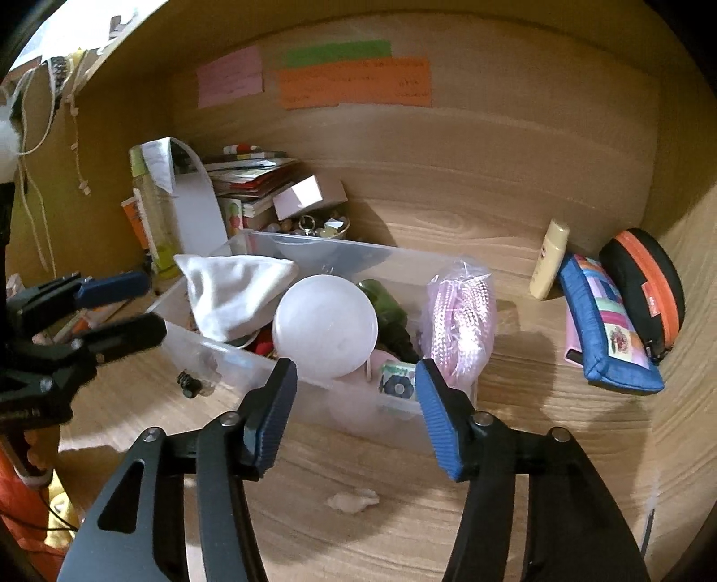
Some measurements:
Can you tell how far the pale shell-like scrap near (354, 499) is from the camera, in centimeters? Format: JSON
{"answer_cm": 13.9}
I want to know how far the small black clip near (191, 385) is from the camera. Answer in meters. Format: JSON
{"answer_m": 0.213}
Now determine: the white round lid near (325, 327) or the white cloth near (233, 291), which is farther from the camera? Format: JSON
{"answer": "white cloth"}
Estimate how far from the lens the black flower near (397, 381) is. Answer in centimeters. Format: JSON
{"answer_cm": 16.9}
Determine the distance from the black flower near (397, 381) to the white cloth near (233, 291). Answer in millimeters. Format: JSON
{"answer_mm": 141}
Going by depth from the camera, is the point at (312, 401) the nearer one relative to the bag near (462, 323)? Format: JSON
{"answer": false}
